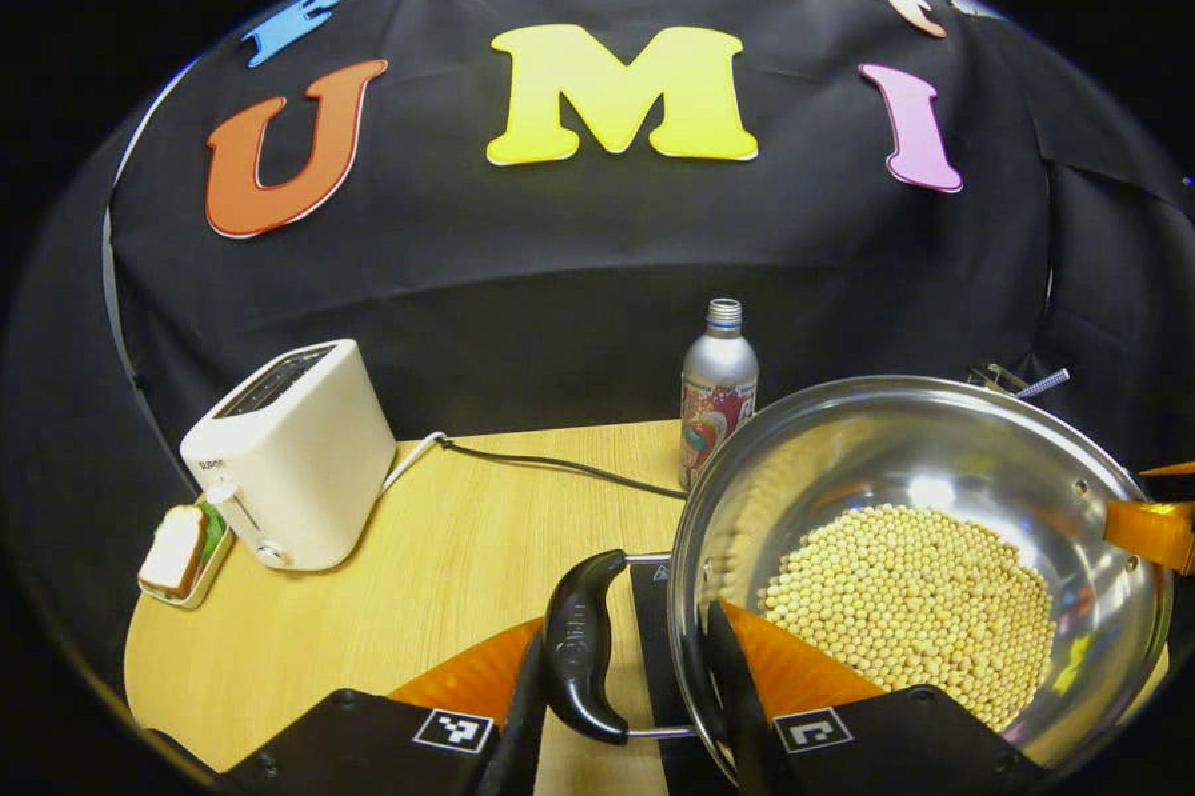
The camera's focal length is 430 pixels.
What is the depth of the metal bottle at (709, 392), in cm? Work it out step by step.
True size ≈ 5.5 cm
Opposite edges: (682, 391), (755, 396)
Size in the image = √((755 - 682)² + (396 - 391)²) = 73 px
Depth = focal length × true size / size in the image = 430 × 5.5 / 73 = 32.4 cm
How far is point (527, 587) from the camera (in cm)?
27.0
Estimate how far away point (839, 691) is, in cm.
7.9
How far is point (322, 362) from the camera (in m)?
0.291
